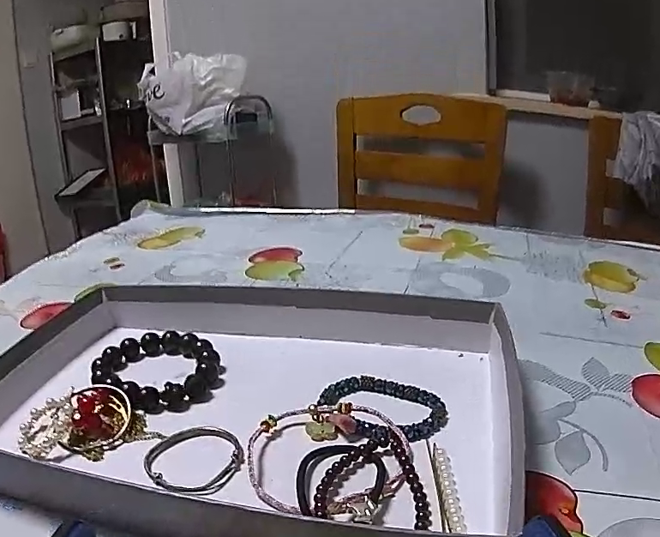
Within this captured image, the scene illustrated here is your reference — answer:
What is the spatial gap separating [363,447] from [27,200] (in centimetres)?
258.7

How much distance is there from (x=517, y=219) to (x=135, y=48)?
210.8 centimetres

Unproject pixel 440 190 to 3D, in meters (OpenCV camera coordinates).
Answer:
(0.262, -0.194, 1.248)

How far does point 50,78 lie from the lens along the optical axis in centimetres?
233.0

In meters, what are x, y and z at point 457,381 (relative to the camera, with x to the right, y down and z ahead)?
(0.076, 0.065, 0.304)

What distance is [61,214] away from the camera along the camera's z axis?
2.53 meters

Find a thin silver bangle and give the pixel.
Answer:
(191, 461)

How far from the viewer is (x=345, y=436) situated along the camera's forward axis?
0.26 metres

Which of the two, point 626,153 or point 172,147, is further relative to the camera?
point 172,147

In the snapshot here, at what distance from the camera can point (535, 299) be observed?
427 mm

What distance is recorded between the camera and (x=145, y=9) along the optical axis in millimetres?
2395

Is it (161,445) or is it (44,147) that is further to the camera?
(44,147)

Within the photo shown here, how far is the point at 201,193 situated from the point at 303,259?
118.7 cm

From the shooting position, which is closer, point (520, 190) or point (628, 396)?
point (628, 396)

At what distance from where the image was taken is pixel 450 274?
0.48m

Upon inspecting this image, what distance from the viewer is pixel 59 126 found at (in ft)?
7.94

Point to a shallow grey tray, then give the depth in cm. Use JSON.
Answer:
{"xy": [217, 533], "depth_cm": 17.8}

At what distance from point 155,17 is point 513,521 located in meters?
1.69

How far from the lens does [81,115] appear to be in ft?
7.89
